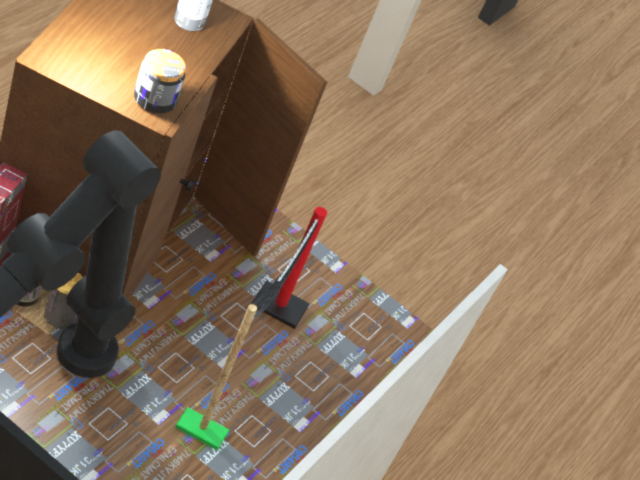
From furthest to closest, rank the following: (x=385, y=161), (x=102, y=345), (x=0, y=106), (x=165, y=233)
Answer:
(x=385, y=161) → (x=0, y=106) → (x=165, y=233) → (x=102, y=345)

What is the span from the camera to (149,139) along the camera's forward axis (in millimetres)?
2654

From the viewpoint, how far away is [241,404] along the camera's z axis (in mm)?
2969

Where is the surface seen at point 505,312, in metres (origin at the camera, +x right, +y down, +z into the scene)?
(0.558, 0.218, 4.254)

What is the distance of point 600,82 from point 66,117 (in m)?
2.952

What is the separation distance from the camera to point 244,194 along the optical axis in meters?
3.191

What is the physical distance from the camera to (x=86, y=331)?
9.289 feet

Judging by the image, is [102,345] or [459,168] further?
[459,168]

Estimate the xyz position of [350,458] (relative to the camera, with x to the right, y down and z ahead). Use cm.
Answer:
(6.3, 45.3, 293.1)

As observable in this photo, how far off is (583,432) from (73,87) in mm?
2014

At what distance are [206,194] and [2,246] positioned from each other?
1.832 ft

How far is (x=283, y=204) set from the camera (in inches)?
168.48

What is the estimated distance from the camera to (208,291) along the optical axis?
315.1 cm

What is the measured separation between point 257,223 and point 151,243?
301 mm

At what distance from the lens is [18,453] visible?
250.4 centimetres

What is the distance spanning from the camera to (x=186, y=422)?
2878mm

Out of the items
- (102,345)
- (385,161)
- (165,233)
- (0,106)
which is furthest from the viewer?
(385,161)

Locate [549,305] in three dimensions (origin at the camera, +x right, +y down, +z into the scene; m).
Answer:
(0.703, 0.201, 4.331)

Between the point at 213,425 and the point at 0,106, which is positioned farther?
the point at 0,106

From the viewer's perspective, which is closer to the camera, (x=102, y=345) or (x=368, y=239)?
(x=102, y=345)

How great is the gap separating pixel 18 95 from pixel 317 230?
27.04 inches

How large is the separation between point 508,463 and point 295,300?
39.52 inches

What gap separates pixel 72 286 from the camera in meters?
2.884
